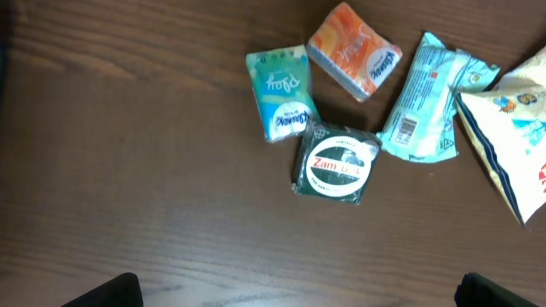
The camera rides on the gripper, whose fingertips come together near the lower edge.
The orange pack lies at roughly 28.3cm from the camera.
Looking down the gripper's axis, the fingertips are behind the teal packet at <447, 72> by 23.3cm.
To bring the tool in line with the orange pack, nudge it right.
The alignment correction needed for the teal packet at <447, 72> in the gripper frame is 13.6cm to the right and 2.9cm up.
